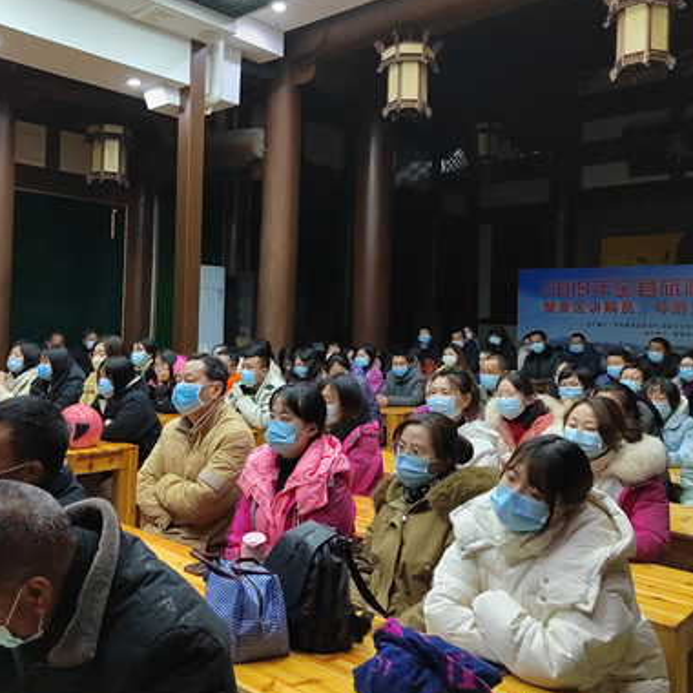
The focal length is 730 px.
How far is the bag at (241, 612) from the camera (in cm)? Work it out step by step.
Opposite edges: (195, 552), (249, 663)
Physical span: about 30.4 cm
Span in pixels = sqrt((249 - 195)^2 + (663 - 552)^2) = 123 px
Distance = focal length * physical span / span in pixels = 730 * 30.4 / 123 = 180.4 cm
